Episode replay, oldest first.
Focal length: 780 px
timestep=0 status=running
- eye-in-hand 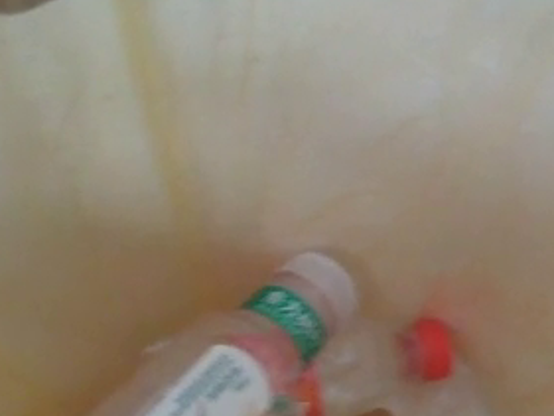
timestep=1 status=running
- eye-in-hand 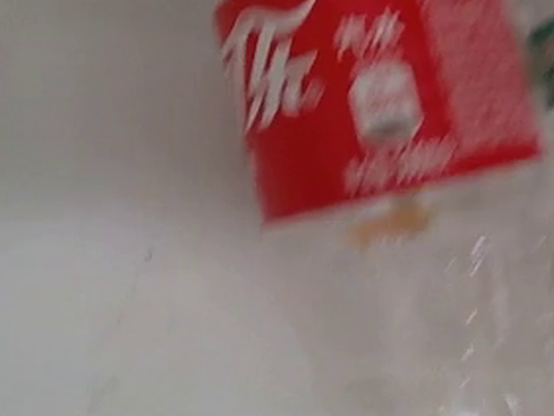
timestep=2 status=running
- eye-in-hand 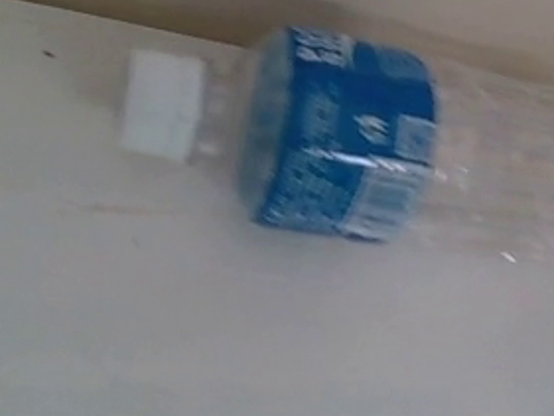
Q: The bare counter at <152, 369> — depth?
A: 24 cm
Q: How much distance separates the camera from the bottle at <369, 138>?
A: 22 cm
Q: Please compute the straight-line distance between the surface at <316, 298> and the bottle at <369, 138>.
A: 7 cm
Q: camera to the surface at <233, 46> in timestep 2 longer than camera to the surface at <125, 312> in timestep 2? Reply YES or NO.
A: YES
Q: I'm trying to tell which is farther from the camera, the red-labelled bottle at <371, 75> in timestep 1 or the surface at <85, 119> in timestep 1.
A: the surface at <85, 119> in timestep 1
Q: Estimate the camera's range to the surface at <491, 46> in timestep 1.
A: 14 cm
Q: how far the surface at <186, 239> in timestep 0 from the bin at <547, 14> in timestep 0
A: 18 cm
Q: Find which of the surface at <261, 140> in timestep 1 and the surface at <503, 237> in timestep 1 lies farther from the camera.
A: the surface at <503, 237> in timestep 1
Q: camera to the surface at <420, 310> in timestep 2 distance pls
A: 28 cm
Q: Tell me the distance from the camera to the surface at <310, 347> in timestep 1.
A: 19 cm
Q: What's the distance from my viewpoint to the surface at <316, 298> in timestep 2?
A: 26 cm
